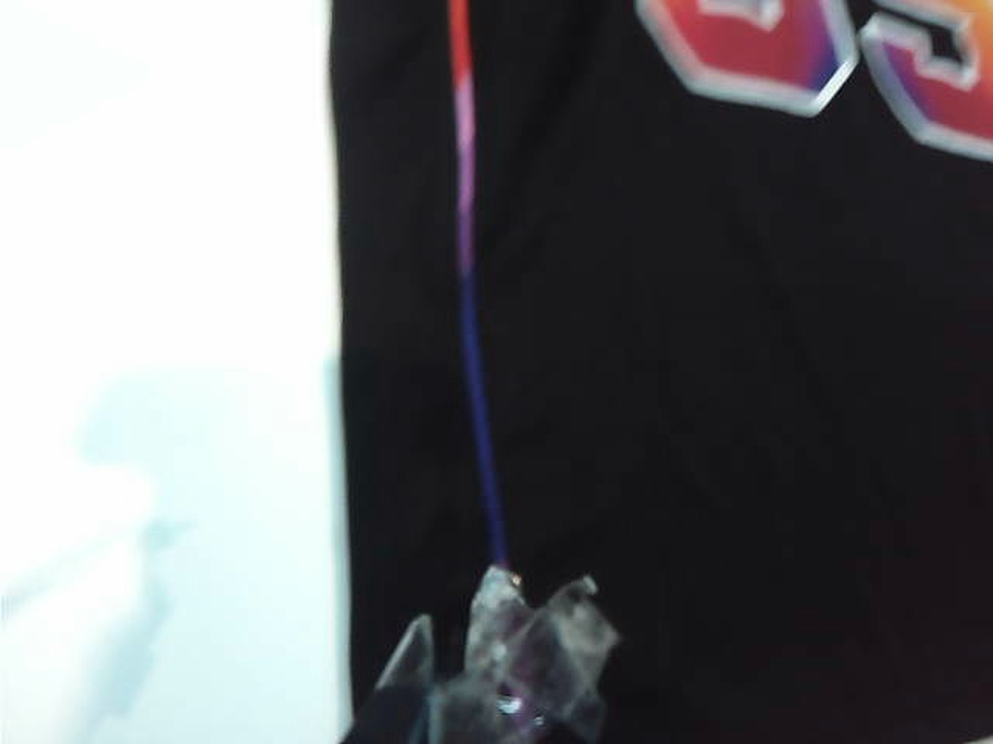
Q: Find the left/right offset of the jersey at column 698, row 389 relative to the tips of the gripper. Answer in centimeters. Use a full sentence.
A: Compared with the fingertips, the jersey at column 698, row 389 sits off to the side by 6.8 cm to the right.
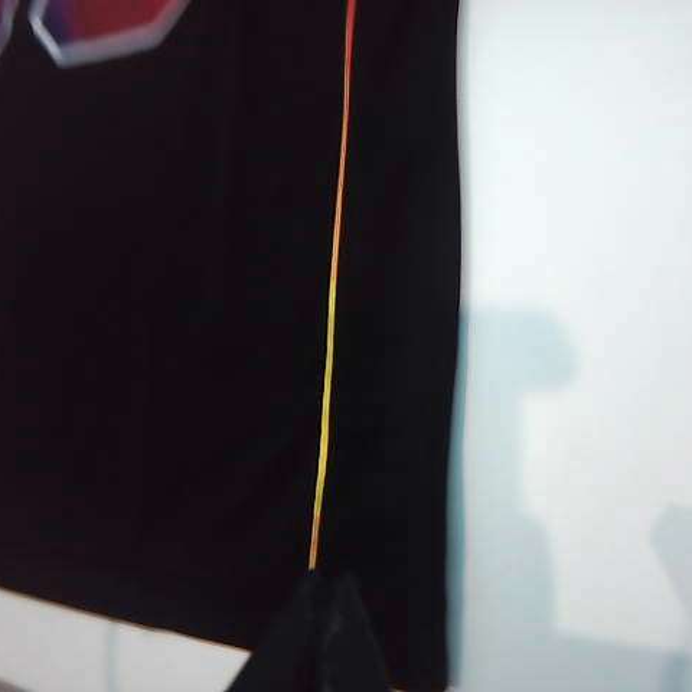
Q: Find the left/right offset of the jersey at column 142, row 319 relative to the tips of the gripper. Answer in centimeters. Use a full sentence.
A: Compared with the fingertips, the jersey at column 142, row 319 sits off to the side by 9.1 cm to the left.
